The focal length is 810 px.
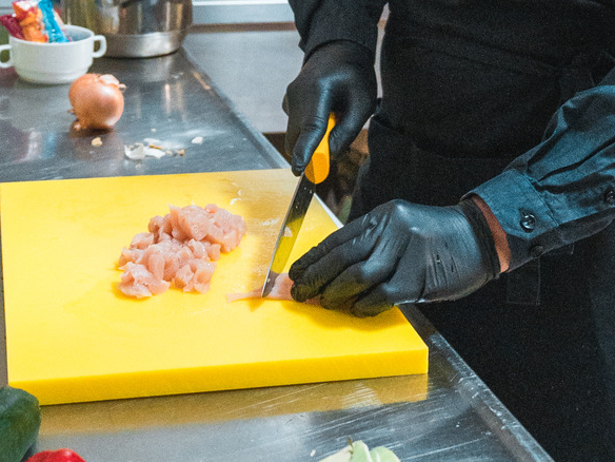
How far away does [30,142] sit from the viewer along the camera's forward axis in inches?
62.5

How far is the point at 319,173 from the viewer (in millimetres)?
1220

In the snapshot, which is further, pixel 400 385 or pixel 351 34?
pixel 351 34

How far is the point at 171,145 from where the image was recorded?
163cm

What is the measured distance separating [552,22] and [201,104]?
2.79 feet

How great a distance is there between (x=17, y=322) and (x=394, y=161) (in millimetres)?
812

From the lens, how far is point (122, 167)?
4.95 ft

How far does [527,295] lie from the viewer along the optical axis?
1299 mm

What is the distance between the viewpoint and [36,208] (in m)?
1.26

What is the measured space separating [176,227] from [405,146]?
54 centimetres

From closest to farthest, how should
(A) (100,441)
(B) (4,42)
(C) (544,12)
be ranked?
(A) (100,441), (C) (544,12), (B) (4,42)

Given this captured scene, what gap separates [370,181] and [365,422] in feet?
2.71

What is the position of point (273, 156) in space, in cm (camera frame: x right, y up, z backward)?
(-7, 15, -158)

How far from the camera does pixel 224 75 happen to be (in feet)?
7.41

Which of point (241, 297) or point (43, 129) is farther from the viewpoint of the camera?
point (43, 129)

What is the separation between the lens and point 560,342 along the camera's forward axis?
1.37m

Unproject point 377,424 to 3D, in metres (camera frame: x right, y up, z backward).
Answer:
(0.07, -0.21, -0.86)

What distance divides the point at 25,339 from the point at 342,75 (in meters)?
0.70

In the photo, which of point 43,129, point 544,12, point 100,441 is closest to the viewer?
point 100,441

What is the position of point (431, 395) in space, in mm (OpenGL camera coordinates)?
(141, -187, -924)

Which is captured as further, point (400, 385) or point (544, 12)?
point (544, 12)

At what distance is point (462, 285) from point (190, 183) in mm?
550

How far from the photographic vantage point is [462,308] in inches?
59.1
